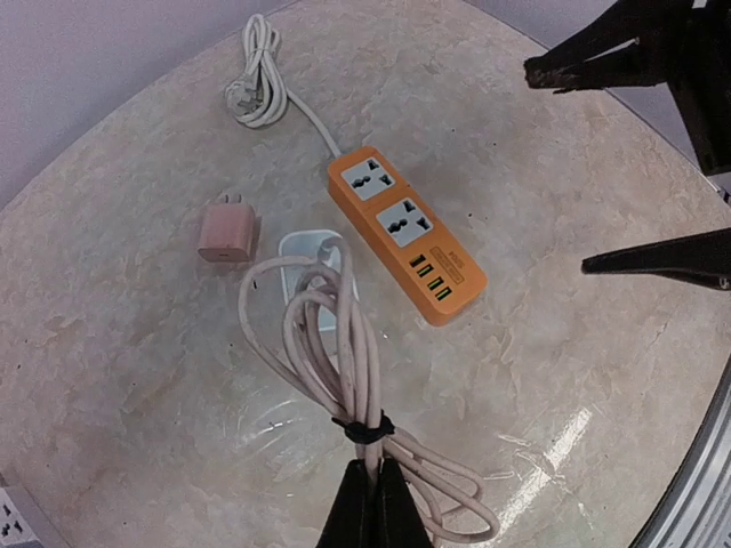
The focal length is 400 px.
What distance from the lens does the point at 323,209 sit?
34.8 centimetres

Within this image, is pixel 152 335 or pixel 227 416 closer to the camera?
pixel 227 416

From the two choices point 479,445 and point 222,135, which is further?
point 222,135

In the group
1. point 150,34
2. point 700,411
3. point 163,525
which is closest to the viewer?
point 163,525

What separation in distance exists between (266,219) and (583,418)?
12.45 inches

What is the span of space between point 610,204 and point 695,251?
0.939 feet

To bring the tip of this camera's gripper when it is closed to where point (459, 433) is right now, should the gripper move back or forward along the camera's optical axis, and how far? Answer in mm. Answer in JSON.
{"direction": "forward", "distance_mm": 185}

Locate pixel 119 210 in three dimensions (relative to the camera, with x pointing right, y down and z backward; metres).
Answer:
(-0.244, -0.063, -0.345)

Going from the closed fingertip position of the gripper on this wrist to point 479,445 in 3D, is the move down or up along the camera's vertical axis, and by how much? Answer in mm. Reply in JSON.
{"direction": "down", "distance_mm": 77}

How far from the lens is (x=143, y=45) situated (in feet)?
1.25

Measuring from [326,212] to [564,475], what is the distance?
0.30m

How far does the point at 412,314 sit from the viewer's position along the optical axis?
314 millimetres

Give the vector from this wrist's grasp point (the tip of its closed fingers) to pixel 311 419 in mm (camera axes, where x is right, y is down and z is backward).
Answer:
(-42, 55, -187)

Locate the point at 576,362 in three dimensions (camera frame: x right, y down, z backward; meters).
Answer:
(0.174, 0.073, -0.300)

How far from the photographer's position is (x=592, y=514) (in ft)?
0.82

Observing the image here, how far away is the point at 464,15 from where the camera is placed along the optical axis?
0.48 meters

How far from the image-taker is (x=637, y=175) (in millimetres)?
380

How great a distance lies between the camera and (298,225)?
341 millimetres

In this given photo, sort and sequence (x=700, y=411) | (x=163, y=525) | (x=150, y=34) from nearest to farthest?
(x=163, y=525)
(x=700, y=411)
(x=150, y=34)

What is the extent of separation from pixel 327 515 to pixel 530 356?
0.20m

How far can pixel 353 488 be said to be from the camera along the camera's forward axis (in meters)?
0.08

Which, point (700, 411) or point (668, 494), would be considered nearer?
point (668, 494)

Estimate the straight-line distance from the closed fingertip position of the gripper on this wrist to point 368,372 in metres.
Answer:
0.03

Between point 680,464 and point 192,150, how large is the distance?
0.56m

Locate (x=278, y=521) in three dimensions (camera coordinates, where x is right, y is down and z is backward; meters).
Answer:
(-0.064, 0.179, -0.251)

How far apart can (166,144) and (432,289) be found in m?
0.31

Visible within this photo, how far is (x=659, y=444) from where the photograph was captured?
27.1 cm
